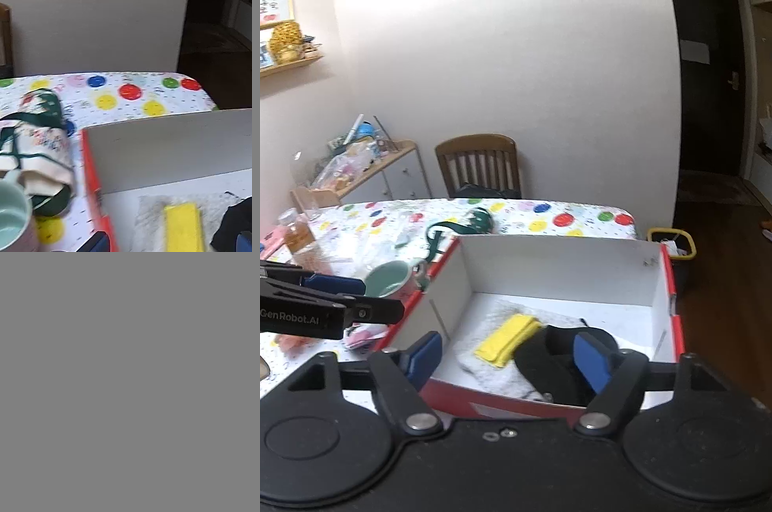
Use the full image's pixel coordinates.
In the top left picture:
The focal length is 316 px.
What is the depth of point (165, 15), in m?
1.246
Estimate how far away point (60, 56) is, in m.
1.203
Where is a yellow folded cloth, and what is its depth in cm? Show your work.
Location: (183, 235)
Edges: (164, 236), (203, 236)
Size in pixels = 203 - 164 = 39 px
True size ≈ 4.2 cm
Distance from the camera = focal length * true size / size in pixels = 316 * 4.2 / 39 = 34.0 cm
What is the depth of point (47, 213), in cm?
33.8
